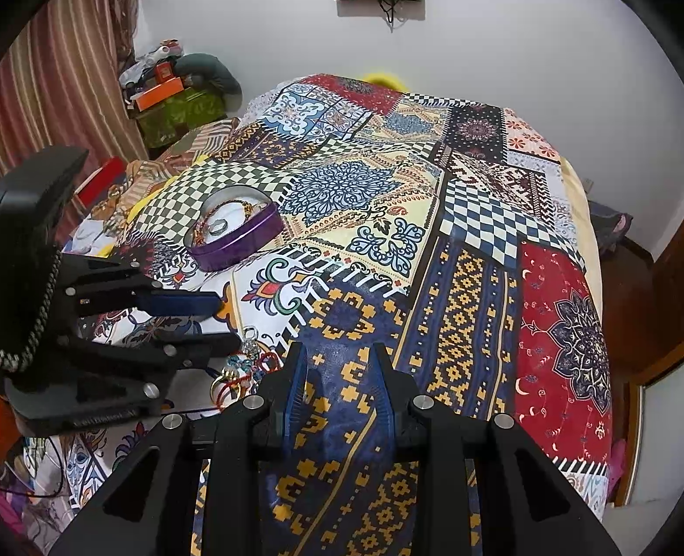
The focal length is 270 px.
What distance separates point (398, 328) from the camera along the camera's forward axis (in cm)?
17.2

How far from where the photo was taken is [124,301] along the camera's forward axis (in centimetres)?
12.6

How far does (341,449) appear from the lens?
0.109m

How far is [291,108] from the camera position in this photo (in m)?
0.495

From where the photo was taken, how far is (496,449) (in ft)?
0.184

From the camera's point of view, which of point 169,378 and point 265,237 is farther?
point 265,237

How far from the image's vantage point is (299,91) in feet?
1.674

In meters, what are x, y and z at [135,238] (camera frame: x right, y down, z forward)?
(-0.306, -0.061, 0.313)

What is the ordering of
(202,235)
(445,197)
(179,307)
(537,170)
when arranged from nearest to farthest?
(179,307) < (202,235) < (445,197) < (537,170)

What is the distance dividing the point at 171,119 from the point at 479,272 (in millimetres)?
1653

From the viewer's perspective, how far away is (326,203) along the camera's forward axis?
27.7 cm

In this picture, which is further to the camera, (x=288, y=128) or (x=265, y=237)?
(x=288, y=128)

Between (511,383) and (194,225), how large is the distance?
12.36 inches

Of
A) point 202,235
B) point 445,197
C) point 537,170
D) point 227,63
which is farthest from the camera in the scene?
point 227,63

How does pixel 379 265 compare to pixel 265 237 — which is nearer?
pixel 379 265

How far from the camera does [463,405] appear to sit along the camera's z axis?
0.427ft

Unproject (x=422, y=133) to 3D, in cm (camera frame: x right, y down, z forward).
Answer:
(17.1, -30.3, 49.3)

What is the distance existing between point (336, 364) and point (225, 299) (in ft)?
0.312

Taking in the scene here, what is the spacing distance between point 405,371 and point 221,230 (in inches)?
8.52

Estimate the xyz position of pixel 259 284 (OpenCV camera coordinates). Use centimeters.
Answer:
(-5.9, 0.4, 18.7)

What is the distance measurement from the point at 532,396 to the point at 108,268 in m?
0.298

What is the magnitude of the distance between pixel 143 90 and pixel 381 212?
1748 millimetres

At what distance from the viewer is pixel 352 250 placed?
0.202m
